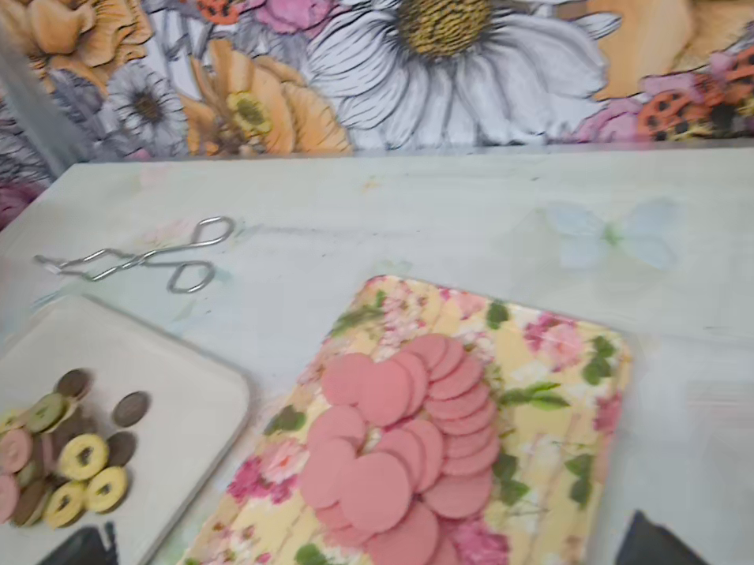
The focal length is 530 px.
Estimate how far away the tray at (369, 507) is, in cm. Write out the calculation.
Actual span: about 21.9 cm
Edge pixels: (237, 475), (582, 559)
Span in pixels = sqrt((582 - 237)^2 + (559 - 475)^2) = 355 px
Distance from the camera = focal length * actual span / span in pixels = 530 * 21.9 / 355 = 32.7 cm
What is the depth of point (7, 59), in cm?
77.6
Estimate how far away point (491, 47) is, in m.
0.540
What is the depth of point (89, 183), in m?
0.753
